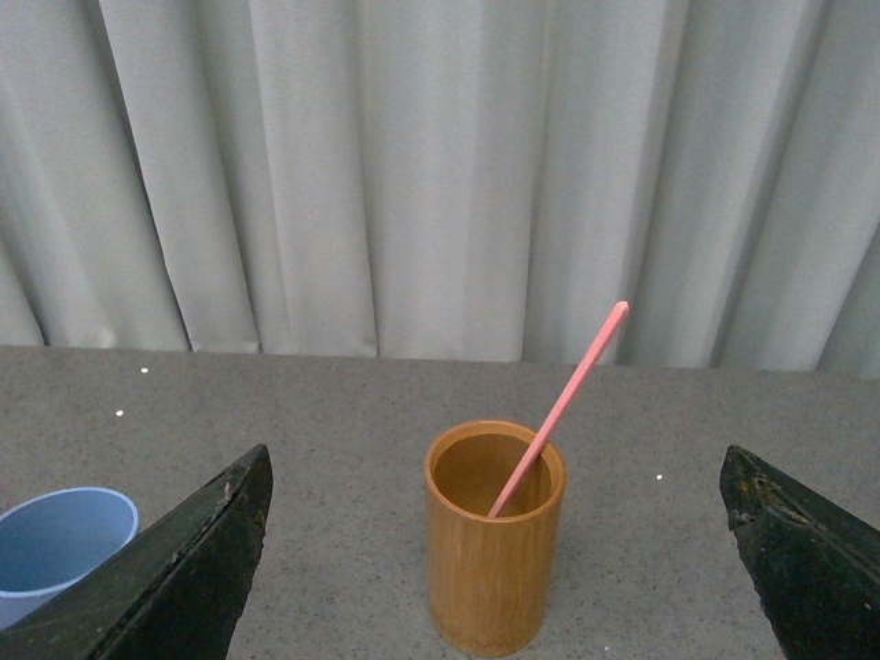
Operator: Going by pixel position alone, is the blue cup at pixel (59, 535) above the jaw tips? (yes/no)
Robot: No.
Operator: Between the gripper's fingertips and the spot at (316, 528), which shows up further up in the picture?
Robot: The gripper's fingertips are further up in the picture.
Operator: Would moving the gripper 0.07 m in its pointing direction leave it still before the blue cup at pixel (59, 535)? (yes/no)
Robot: Yes.
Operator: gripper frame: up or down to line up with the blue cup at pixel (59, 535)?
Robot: For pointing at the blue cup at pixel (59, 535), the required vertical shift in the gripper's own frame is down.
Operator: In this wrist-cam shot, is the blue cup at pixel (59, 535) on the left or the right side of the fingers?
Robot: The blue cup at pixel (59, 535) lies to the gripper's left.
